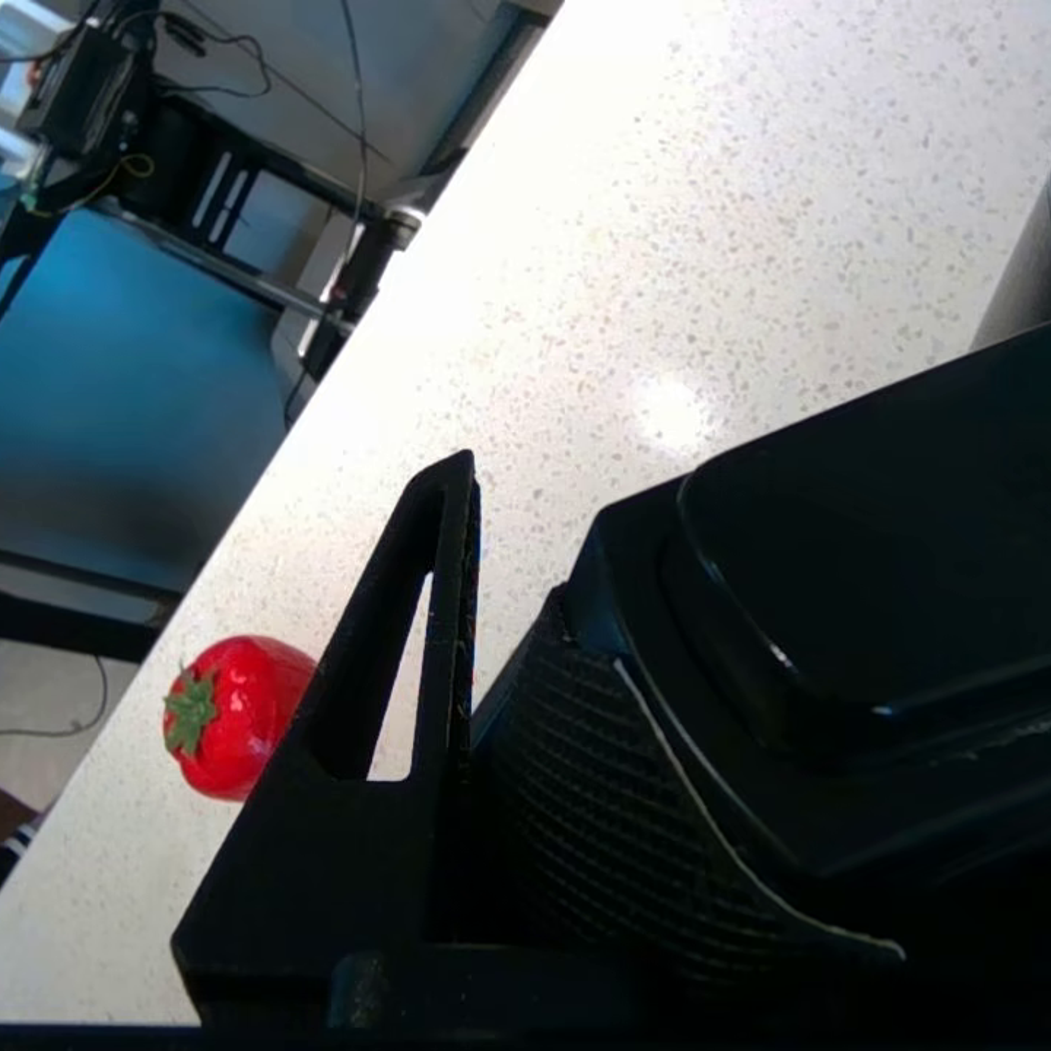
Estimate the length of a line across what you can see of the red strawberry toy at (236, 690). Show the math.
True span ≈ 7.4 cm
Opposite edges: (190, 784), (264, 635)
Apparent span = √((264 - 190)² + (784 - 635)²) = 166 px
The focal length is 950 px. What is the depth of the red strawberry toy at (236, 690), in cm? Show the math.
Depth = focal length · true span / apparent span = 950 · 7.4 / 166 = 42.3 cm
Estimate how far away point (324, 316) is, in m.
1.212
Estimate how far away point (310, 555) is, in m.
0.513
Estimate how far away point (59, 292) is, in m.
1.554
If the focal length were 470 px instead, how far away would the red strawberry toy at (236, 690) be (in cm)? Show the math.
Depth = focal length · true span / apparent span = 470 · 7.4 / 166 = 21.0 cm
